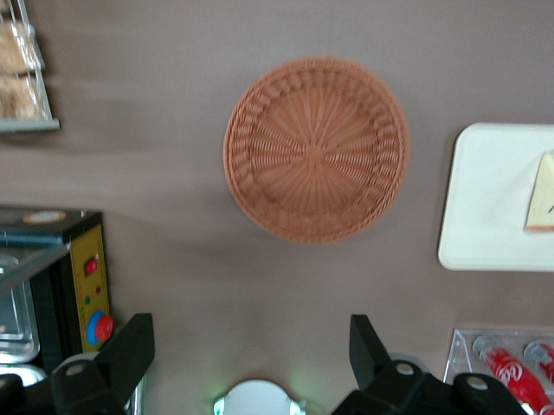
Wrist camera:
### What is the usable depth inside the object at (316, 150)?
5 cm.

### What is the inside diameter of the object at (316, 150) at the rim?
27 cm.

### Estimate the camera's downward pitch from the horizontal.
75 deg.

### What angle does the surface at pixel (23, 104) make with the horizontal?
11 deg.

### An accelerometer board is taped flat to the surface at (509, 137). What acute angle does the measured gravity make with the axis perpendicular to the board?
1 deg.

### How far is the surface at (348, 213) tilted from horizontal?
47 deg.

